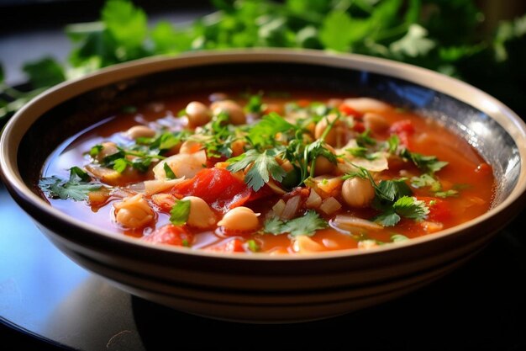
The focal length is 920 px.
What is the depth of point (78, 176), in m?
0.28
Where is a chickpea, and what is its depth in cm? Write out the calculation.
Location: (239, 220)
Edge pixels: (218, 222), (257, 219)
Size in pixels = sqrt((257 - 218)**2 + (222 - 219)**2) = 39 px
Real size ~ 1.1 cm
Depth = focal length * real size / size in pixels = 920 * 1.1 / 39 = 25.9 cm
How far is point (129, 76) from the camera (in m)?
0.34
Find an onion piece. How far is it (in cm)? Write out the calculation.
Location: (353, 223)
Edge pixels: (330, 221), (382, 226)
Size in pixels = sqrt((382 - 330)**2 + (226 - 221)**2) = 52 px
Real size ~ 1.5 cm
Depth = focal length * real size / size in pixels = 920 * 1.5 / 52 = 26.5 cm
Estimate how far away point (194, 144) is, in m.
0.29
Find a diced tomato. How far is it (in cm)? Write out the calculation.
Location: (218, 188)
Edge pixels: (174, 186), (265, 195)
Size in pixels = sqrt((265 - 174)**2 + (195 - 186)**2) = 91 px
Real size ~ 2.7 cm
Depth = focal length * real size / size in pixels = 920 * 2.7 / 91 = 27.3 cm
